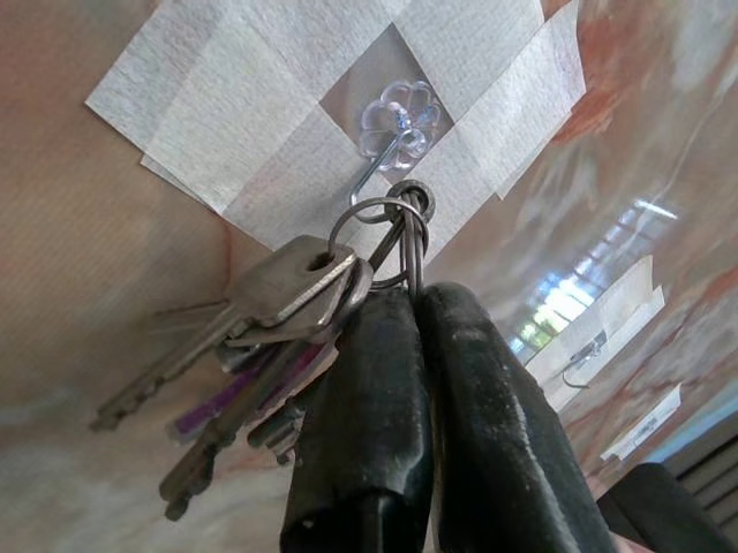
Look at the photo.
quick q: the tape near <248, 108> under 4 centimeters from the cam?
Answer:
no
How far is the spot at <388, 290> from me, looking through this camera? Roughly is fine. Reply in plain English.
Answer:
From the look of it, the spot at <388, 290> is 10 centimeters from the camera.
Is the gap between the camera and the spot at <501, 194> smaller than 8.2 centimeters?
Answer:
no
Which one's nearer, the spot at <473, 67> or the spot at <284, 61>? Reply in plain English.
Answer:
Weighing the spot at <473, 67> against the spot at <284, 61> for camera distance, the nearer is the spot at <284, 61>.
